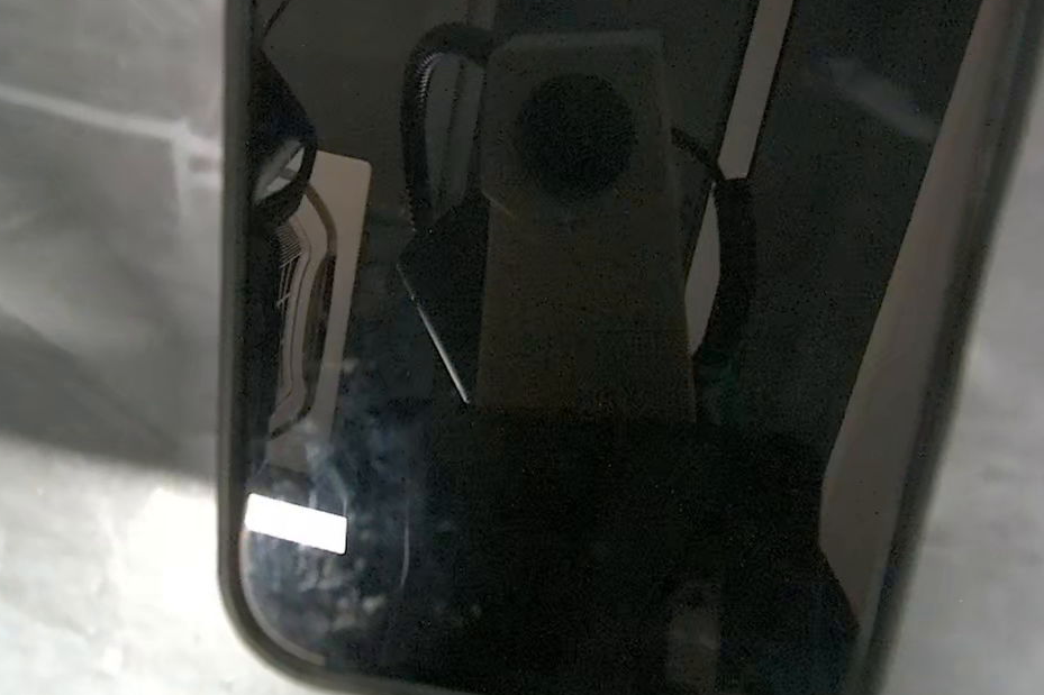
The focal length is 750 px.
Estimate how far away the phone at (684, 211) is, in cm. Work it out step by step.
Actual size ≈ 8.2 cm
Opposite edges: (227, 205), (995, 216)
Apparent size = √((995 − 227)² + (216 − 205)²) = 768 px
Distance from the camera = focal length × actual size / apparent size = 750 × 8.2 / 768 = 8.0 cm
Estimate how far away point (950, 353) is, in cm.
8.1
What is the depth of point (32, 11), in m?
0.085
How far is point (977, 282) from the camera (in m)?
0.079
